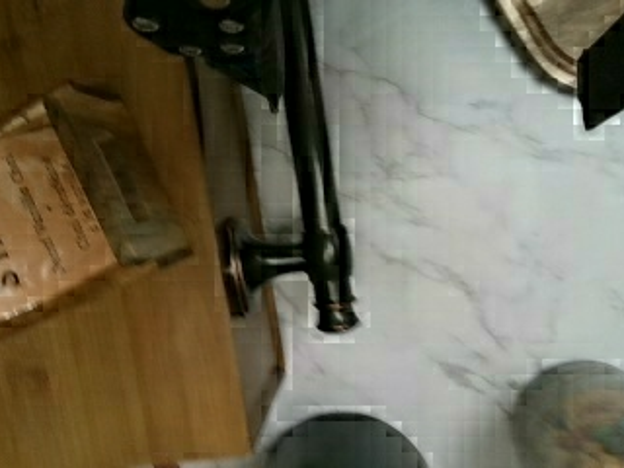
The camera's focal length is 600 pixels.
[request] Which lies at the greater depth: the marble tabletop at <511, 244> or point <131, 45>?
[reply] marble tabletop at <511, 244>
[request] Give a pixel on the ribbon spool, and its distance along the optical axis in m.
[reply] no ribbon spool in view
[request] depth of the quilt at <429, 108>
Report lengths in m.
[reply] not in the image
